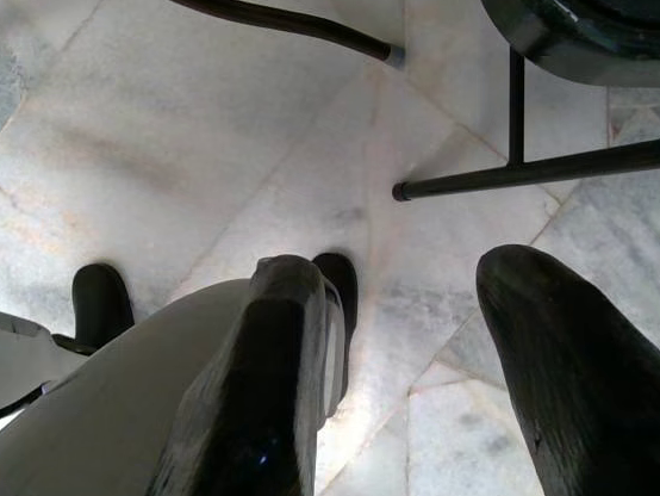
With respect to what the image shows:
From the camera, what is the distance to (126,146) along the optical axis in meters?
0.636

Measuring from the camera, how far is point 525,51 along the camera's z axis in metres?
0.234

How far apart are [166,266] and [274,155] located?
205 millimetres

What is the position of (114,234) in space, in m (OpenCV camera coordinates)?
(-0.285, -0.018, 0.642)

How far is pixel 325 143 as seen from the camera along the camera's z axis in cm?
62.2

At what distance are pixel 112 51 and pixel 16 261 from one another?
308 millimetres

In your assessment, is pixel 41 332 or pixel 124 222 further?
pixel 124 222

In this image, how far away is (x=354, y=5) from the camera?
0.611 meters

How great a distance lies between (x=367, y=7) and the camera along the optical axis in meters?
0.610

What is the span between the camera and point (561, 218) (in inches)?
24.24

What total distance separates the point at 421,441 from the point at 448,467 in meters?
0.050

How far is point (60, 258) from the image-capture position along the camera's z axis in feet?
2.128

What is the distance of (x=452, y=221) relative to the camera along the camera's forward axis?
0.619m

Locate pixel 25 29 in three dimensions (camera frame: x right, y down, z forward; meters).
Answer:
(-0.403, -0.290, 0.640)

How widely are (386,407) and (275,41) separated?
499 millimetres

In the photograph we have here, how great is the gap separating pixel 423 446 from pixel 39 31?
74.7cm

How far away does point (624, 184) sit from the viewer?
612 millimetres

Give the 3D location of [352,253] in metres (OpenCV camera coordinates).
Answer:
(0.029, 0.007, 0.627)

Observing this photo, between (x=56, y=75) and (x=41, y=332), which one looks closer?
(x=41, y=332)

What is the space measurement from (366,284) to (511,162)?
0.838ft
